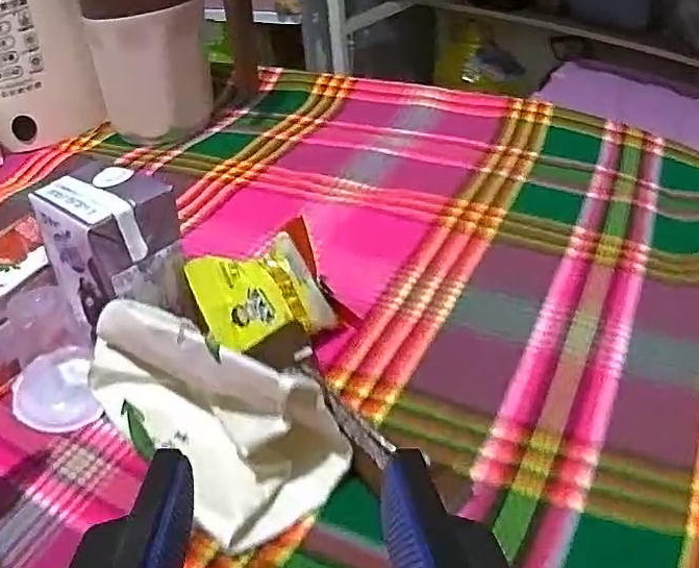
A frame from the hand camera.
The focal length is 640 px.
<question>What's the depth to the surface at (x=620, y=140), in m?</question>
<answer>0.377</answer>
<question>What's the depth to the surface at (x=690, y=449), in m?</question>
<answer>0.199</answer>
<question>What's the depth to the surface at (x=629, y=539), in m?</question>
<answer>0.174</answer>
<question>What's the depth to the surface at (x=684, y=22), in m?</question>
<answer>0.926</answer>
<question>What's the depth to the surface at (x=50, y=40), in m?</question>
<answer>0.394</answer>
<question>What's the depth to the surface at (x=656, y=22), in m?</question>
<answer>0.974</answer>
